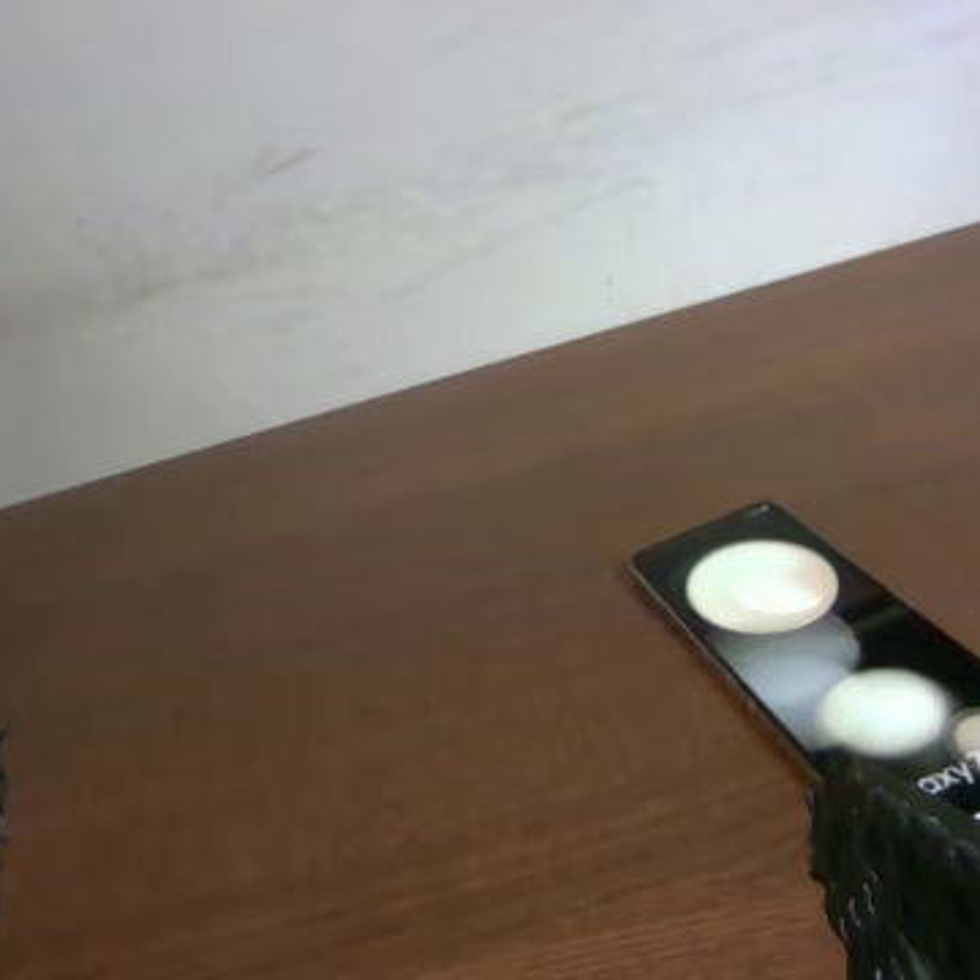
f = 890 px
Lining my fingers up with the phone at pixel column 864, row 684 takes a sideways move of 14.8 centimeters right.
Counting only the direction the gripper points, the phone at pixel column 864, row 684 is ahead of the jaw tips by 16.8 centimeters.
